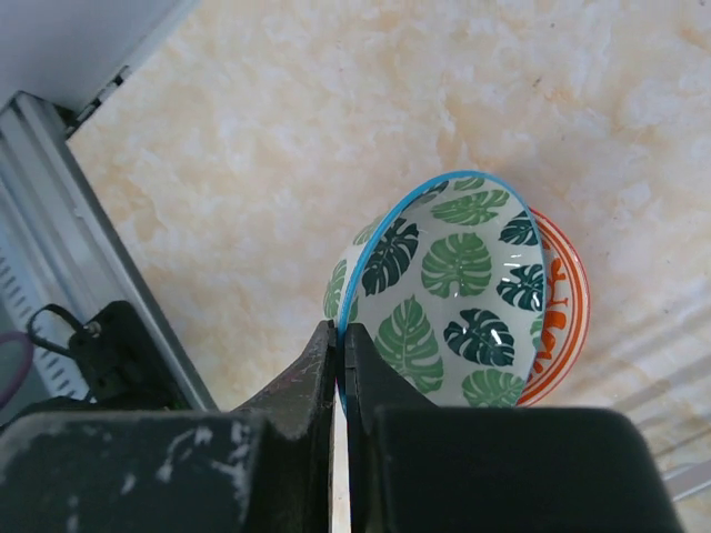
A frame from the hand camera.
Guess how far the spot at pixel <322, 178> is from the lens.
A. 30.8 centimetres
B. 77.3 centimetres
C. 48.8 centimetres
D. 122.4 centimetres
A.
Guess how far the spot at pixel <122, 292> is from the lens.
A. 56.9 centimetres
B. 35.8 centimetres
B.
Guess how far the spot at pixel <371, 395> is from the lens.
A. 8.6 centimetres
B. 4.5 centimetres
A.
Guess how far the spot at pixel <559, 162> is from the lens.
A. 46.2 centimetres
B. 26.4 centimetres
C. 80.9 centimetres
B.
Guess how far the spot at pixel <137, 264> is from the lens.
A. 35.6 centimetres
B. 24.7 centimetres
A.
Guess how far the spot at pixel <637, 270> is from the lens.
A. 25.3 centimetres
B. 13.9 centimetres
A.
